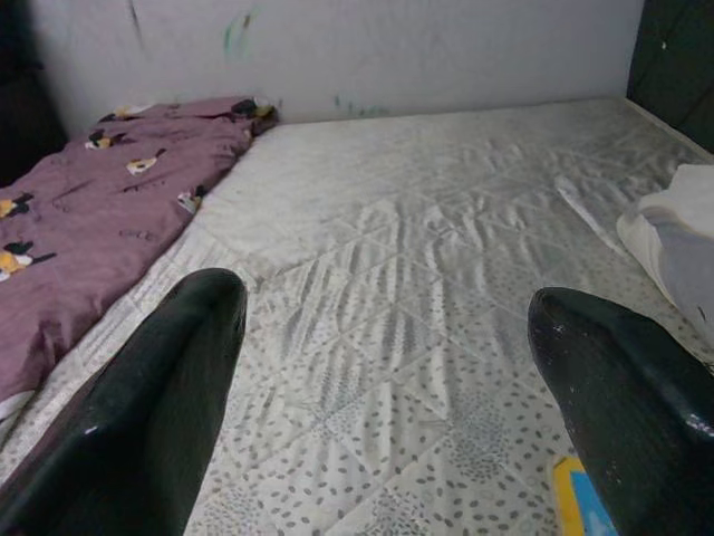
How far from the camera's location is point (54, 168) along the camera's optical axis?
128.2 cm

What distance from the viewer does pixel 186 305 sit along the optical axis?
8.1 centimetres

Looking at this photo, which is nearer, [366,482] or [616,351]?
[616,351]

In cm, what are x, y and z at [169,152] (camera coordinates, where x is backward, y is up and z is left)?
(-125.1, 31.7, 51.8)

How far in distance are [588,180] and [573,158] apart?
11.9 centimetres

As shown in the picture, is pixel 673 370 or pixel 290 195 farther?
pixel 290 195

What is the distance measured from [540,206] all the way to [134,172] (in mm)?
979

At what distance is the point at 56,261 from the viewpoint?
2.779ft

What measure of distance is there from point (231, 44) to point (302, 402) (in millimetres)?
1232

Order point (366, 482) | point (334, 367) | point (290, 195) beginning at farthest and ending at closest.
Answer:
point (290, 195) > point (334, 367) > point (366, 482)

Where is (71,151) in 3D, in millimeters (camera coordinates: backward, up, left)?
(-1364, 349, 854)

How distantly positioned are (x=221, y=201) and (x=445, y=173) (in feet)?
1.664

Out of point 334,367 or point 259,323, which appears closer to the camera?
point 334,367

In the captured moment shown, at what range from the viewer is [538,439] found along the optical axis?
457mm

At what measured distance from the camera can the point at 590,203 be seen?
2.741 feet

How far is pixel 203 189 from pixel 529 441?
2.919ft

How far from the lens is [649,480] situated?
2.58 inches

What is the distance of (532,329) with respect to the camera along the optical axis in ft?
0.337

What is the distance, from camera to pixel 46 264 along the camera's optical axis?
849mm

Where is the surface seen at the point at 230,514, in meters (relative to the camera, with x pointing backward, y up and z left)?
(-0.432, -0.233, 0.121)

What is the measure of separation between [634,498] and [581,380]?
0.064 ft

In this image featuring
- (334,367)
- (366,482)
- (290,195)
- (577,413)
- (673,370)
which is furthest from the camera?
(290,195)

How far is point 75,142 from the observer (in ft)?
4.660
